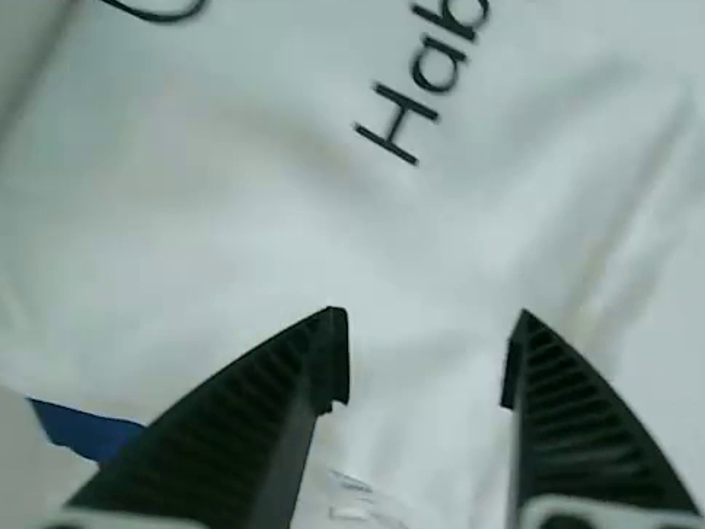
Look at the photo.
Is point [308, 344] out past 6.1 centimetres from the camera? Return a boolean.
true

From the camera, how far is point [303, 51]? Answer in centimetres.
The camera is separated from point [303, 51] by 18.7 centimetres.

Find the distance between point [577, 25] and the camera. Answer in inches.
Point [577, 25] lies at roughly 8.6 inches from the camera.

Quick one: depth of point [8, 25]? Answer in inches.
From the lens, point [8, 25] is about 7.7 inches away.

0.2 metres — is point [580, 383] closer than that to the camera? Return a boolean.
true

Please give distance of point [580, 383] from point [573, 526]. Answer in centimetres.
A string stretched from point [580, 383] to point [573, 526] would measure 3.3 centimetres.

